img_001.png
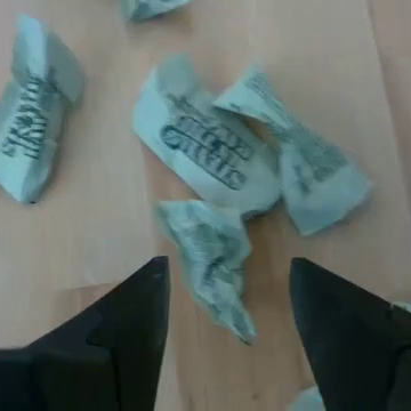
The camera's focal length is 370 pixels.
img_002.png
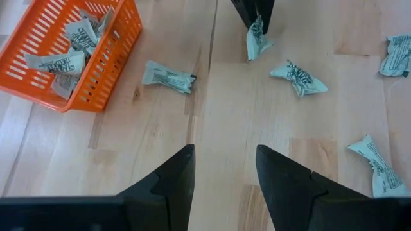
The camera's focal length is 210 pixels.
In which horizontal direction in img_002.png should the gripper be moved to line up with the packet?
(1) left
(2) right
2
